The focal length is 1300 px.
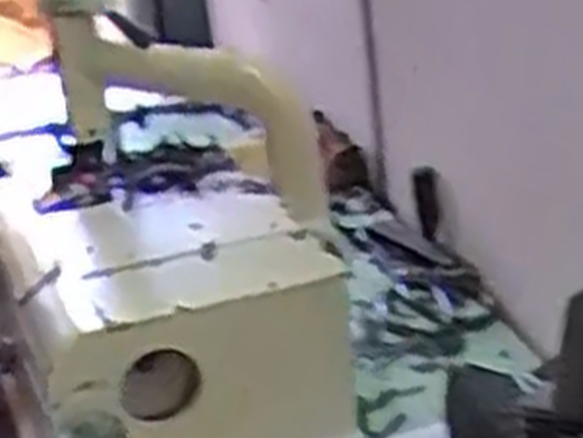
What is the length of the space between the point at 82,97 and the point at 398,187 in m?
0.321

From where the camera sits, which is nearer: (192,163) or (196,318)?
(196,318)

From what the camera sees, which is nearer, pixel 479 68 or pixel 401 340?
pixel 479 68

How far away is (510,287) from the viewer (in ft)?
3.499

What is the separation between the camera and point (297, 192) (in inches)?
36.71

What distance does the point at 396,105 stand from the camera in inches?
42.52

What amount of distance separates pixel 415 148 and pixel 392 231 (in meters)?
0.101

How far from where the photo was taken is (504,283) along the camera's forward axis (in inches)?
42.02

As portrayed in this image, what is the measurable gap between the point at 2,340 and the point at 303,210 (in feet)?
0.804

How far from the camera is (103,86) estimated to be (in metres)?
0.941

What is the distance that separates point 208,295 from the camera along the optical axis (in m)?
0.829

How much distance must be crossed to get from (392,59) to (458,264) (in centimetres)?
17.7

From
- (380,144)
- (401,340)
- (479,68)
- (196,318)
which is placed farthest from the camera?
(380,144)

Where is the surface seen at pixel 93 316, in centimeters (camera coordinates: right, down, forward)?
(-12.6, 6.2, 83.0)

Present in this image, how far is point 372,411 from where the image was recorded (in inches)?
36.02

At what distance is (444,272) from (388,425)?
0.171 m

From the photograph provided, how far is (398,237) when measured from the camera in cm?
114.4

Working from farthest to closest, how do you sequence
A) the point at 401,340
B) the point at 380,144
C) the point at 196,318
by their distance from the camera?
the point at 380,144 > the point at 401,340 > the point at 196,318

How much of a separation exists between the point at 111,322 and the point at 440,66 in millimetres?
327

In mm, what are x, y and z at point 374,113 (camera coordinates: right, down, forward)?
(71, -91, 1120)

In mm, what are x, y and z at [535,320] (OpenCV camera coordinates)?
(199, 83, 1064)

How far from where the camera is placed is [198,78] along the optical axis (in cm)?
92.0
